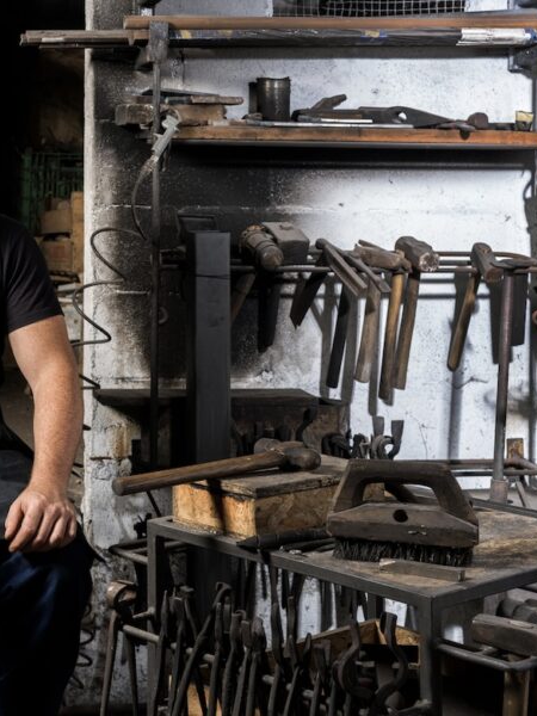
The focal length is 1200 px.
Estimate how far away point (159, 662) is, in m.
2.746
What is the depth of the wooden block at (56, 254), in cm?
889.8
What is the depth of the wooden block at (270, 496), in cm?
263.9
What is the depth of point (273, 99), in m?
3.924
